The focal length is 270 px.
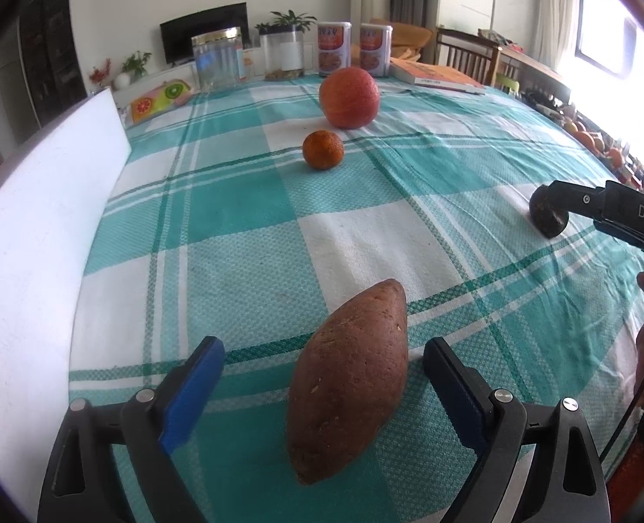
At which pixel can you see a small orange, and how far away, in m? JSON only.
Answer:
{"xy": [322, 149], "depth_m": 0.186}

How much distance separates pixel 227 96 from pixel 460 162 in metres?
0.378

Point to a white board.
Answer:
(35, 239)

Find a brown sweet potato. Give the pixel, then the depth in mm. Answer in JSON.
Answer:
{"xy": [347, 382], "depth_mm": 77}

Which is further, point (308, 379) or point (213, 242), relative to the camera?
point (213, 242)

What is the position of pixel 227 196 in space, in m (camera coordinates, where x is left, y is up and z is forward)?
(0.071, 0.049, 0.189)

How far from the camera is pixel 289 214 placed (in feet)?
0.566

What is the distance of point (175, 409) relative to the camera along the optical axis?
0.208 feet

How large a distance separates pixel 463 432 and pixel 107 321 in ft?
0.615

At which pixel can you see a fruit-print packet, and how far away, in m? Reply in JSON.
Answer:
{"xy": [161, 100], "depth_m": 0.342}

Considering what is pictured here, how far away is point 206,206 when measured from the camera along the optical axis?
18.3cm

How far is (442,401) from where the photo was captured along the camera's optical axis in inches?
3.37

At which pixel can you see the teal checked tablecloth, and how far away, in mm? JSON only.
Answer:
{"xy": [239, 204], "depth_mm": 181}

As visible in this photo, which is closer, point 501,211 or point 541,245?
point 541,245

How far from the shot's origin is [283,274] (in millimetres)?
144

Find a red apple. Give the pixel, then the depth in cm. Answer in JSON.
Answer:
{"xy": [348, 97], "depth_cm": 22.0}

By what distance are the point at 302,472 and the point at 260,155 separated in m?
0.234

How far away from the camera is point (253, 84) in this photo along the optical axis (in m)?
0.412

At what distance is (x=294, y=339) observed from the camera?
12.1cm

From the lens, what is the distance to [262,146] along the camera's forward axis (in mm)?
238

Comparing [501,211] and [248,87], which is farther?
[248,87]

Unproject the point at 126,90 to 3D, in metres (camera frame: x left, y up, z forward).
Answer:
(1.935, 1.702, 1.705)

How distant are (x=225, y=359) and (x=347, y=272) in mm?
77
